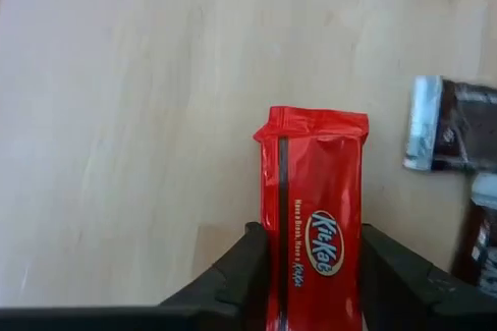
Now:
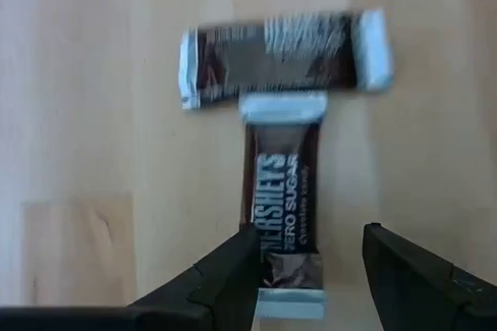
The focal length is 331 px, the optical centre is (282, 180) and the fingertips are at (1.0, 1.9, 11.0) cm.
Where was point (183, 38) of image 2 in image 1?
[418, 83]
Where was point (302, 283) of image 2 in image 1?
out of view
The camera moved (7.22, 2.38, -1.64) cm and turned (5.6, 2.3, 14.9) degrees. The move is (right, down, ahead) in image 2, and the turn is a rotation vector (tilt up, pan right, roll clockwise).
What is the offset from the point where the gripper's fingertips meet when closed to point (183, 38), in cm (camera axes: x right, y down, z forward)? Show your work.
Match in image 1: (418, 83)
Lens distortion: small
Corrected for the turn = (418, 83) rotated by (-5.6, -2.3, -14.9) degrees = (375, 90)
Shift in x = 375 - 183 = 192 px
Pixels from centre = 375 - 282 = 93 px
Depth = (focal length * move right - pixels from centre * move ahead) / shift = (331 * 7.22 - 93 * (-1.64)) / 192 = (2389.82 - (-152.52)) / 192 = 2542.34 / 192 = 13.2 cm
Right of the camera = (x - centre x) * depth / focal length = (183 - 282) * 13.2 / 331 = -3.9 cm
Down from the camera = (y - centre y) * depth / focal length = (38 - 180) * 13.2 / 331 = -5.7 cm
From the fingertips = (right, down, depth) - fingertips = (-3.9, -5.7, 13.2) - (1.0, 1.9, 11.0) = (-4.9, -7.6, 2.2) cm
If I closed now, would that point be between the fingertips? no
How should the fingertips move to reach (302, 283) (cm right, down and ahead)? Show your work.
Match in image 1: out of view, so can't triangulate
Depth: about 10.9 cm
Right of the camera = (x - centre x) * depth / focal length = (302 - 282) * 10.9 / 331 = 0.7 cm
Down from the camera = (y - centre y) * depth / focal length = (283 - 180) * 10.9 / 331 = 3.4 cm
From the fingertips = (right, down, depth) - fingertips = (0.7, 3.4, 10.9) - (1.0, 1.9, 11.0) = (-0.3, 1.5, -0.1) cm
If I closed now, would that point be between the fingertips? maybe
